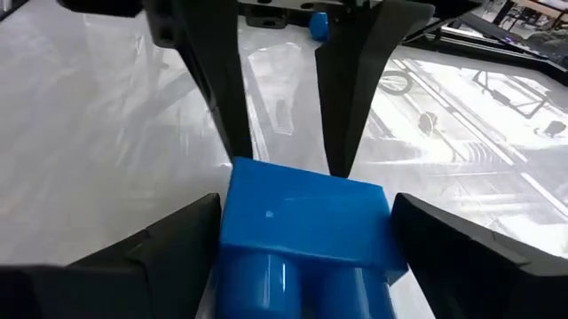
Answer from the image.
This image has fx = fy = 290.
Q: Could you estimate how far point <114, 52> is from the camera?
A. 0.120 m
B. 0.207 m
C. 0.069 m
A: B
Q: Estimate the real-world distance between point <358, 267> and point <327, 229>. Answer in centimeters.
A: 1.4 cm.
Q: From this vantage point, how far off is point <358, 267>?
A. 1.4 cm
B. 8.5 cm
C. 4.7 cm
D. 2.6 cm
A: B
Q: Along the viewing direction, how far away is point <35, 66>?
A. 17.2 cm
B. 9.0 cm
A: A
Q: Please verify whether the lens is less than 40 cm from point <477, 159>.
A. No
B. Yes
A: B
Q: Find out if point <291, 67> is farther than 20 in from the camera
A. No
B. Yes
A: A
